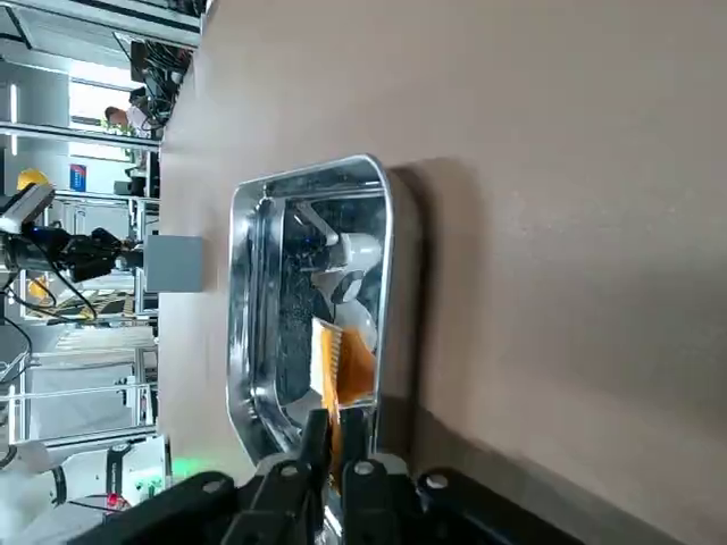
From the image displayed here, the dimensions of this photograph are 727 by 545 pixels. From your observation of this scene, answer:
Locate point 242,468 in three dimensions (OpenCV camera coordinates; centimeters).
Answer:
(-12.4, 19.6, 44.1)

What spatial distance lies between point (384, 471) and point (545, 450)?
4.8 centimetres

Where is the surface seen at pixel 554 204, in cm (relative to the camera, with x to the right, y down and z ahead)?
(5.2, -1.9, 12.0)

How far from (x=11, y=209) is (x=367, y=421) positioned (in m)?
0.719

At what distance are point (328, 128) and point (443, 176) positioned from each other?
0.118m

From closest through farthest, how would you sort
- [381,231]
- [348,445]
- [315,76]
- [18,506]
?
[348,445] < [381,231] < [315,76] < [18,506]

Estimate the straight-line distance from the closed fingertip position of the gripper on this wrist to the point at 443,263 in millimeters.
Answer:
70

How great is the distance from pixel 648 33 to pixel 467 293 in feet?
0.280

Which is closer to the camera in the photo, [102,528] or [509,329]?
[102,528]

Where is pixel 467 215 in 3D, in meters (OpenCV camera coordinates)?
(0.035, -0.020, 0.151)

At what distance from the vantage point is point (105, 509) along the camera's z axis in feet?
3.764

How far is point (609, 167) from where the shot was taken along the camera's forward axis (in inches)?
4.17

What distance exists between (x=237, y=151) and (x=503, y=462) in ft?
1.427

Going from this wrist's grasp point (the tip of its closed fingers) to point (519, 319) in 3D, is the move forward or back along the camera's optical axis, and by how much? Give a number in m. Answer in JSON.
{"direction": "back", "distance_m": 0.025}

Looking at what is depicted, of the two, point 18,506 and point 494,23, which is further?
point 18,506

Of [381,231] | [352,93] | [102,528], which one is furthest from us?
[352,93]

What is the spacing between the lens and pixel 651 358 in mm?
97

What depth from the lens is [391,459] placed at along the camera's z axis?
0.129 metres

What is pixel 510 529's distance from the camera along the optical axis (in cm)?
8.5

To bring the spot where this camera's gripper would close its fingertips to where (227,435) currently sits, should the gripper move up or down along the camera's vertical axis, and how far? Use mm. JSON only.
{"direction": "down", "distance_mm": 135}

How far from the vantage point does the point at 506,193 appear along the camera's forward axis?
0.136m

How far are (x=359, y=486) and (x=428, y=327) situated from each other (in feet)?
0.259

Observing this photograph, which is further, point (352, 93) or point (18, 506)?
point (18, 506)

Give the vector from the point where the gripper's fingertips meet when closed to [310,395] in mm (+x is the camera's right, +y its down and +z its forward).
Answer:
(-26, 23, 124)

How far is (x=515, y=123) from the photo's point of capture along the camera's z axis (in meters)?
0.133

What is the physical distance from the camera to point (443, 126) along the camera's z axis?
0.536 feet

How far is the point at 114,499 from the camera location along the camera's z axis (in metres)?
1.143
